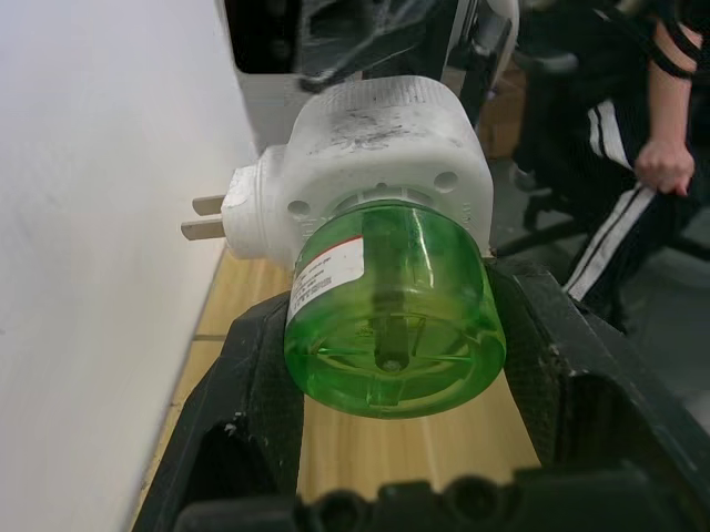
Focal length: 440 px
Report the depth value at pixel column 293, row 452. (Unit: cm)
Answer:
7.9 centimetres.
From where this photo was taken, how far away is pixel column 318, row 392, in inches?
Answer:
3.5 inches.
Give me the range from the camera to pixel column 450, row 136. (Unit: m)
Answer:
0.096 metres.
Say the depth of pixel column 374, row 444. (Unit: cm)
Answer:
32.7 centimetres.
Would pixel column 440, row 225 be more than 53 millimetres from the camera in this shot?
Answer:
Yes.
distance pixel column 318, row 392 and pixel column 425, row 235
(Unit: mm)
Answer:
38 millimetres.
